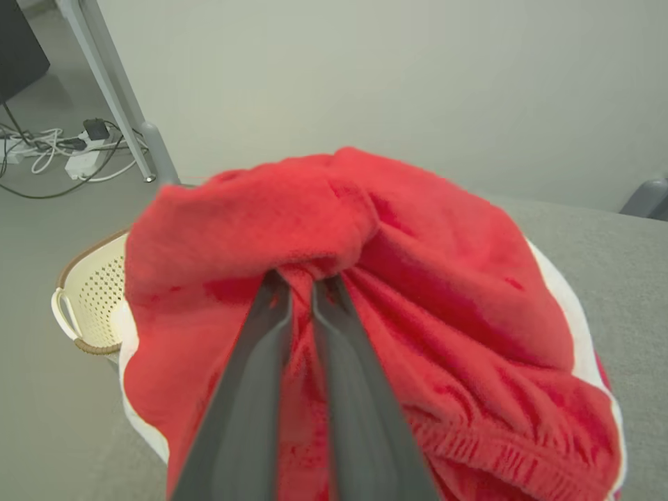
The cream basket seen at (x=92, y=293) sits 24 in from the camera.
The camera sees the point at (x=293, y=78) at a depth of 22 in.
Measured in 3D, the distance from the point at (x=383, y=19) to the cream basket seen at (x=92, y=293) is 27 in.
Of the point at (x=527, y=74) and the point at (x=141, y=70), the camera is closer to the point at (x=527, y=74).
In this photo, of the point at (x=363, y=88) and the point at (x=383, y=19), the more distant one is the point at (x=363, y=88).
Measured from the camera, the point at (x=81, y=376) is 24 in away.
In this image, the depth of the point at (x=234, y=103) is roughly 25 in.
